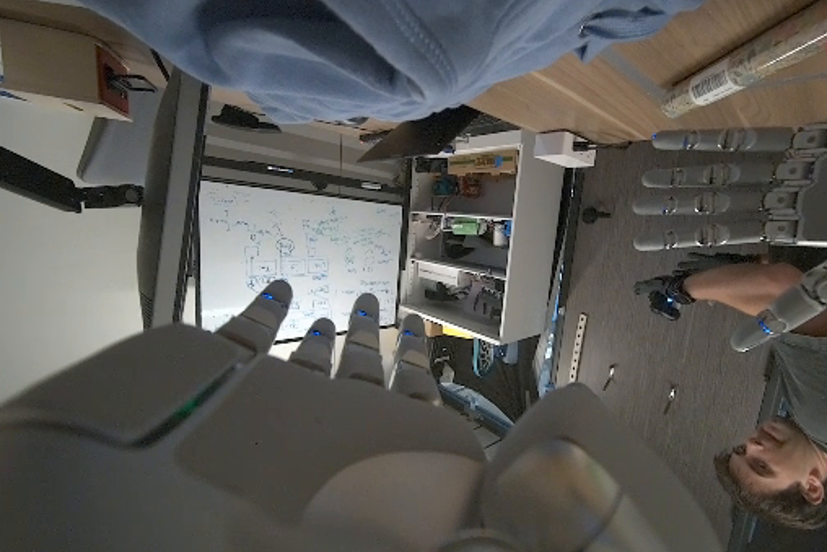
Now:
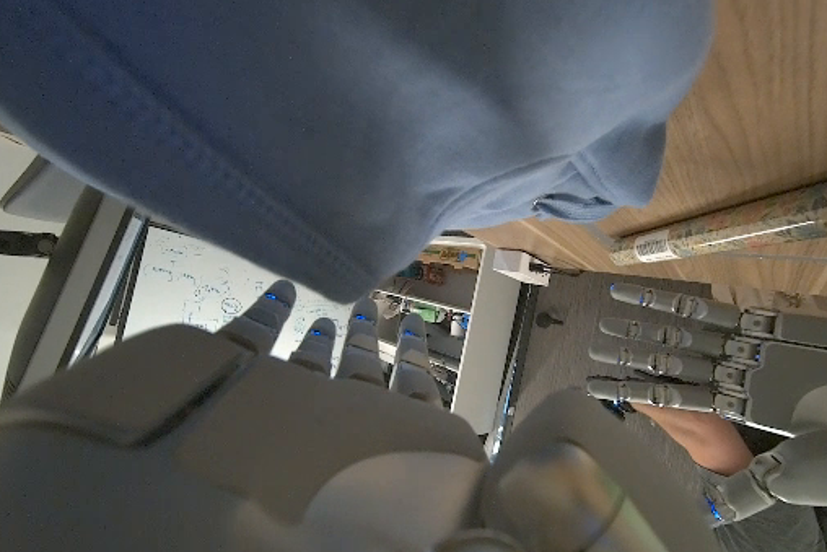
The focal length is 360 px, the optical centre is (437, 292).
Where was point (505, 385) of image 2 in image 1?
[554, 285]
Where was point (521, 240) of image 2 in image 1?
[563, 115]
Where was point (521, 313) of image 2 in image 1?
[566, 204]
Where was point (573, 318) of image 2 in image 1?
[622, 208]
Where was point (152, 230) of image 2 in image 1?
[203, 183]
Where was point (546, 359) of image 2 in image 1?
[594, 254]
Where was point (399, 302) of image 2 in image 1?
[439, 220]
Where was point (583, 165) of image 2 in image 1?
out of view
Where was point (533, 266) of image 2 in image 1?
[576, 145]
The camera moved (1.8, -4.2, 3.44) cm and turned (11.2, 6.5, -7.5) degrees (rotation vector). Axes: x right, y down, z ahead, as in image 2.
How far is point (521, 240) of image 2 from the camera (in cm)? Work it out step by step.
Match in image 1: (563, 115)
Lens distortion: small, but non-square pixels can throw off triangulation
Depth by eye ≈ 65.3 cm
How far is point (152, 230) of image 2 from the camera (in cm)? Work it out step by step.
Match in image 1: (203, 183)
Lens distortion: small, but non-square pixels can throw off triangulation
Depth by eye ≈ 151.5 cm
